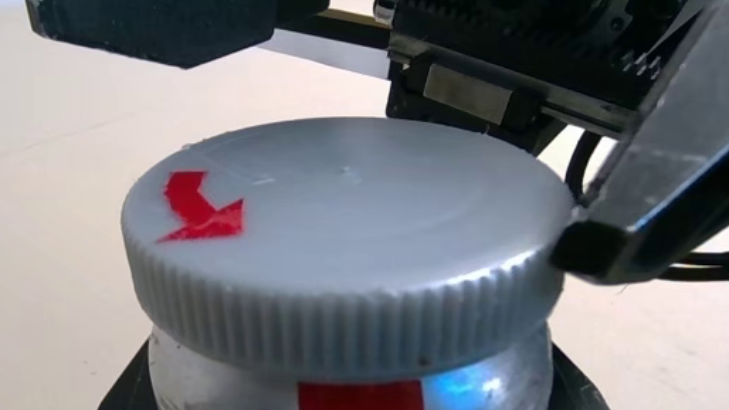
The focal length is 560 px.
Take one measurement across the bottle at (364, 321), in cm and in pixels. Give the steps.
Physical span ~ 5.6 cm
Endpoints: (137, 296), (549, 343)
Span in the image = sqrt((549 - 137)**2 + (343 - 296)**2) = 415 px
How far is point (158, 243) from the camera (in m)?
0.069
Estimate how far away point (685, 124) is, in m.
0.063
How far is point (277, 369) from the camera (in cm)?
6.4
